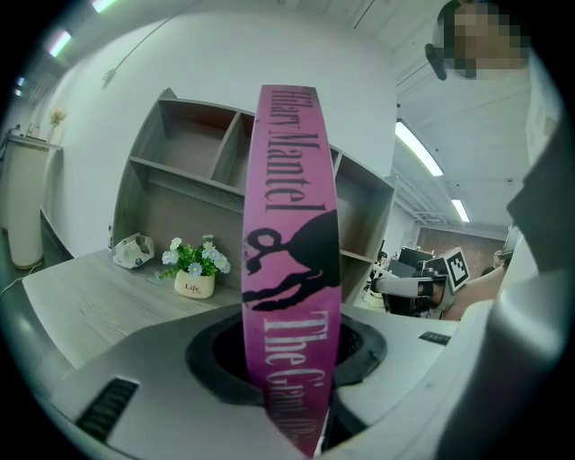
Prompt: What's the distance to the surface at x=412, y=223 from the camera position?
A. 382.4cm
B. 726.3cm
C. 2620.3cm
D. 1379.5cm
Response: A.

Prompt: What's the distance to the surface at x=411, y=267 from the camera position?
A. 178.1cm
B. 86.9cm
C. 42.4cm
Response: A.

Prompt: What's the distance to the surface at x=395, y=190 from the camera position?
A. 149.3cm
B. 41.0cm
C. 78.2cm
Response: B.

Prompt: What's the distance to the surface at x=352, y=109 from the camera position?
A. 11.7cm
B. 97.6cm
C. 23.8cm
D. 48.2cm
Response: D.

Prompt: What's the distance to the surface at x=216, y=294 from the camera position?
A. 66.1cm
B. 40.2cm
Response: B.

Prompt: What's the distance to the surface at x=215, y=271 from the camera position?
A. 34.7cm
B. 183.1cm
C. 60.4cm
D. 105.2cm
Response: A.

